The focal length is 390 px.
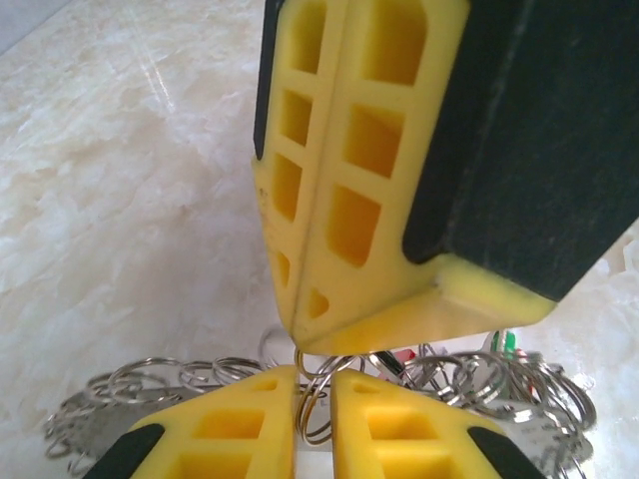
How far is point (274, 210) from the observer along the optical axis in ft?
0.244

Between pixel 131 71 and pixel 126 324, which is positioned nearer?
pixel 126 324

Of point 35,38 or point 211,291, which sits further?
point 35,38

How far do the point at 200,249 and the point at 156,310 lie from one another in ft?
0.164

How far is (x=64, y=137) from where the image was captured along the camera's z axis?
363 millimetres

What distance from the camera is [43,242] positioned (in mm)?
289

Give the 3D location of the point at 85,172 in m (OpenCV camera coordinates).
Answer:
(-0.193, -0.060, 0.331)

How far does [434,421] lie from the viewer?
6.7 cm

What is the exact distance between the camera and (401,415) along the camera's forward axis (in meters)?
0.072

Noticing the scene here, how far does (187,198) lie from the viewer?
0.992 feet

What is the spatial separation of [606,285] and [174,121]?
35.6cm

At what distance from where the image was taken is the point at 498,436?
0.062 m

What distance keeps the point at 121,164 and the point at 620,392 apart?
14.74 inches

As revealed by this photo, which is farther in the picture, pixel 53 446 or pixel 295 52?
pixel 53 446

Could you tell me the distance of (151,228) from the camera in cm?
28.8

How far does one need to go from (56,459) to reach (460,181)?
9.81 inches

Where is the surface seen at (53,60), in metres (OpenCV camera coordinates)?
(-0.302, -0.213, 0.452)

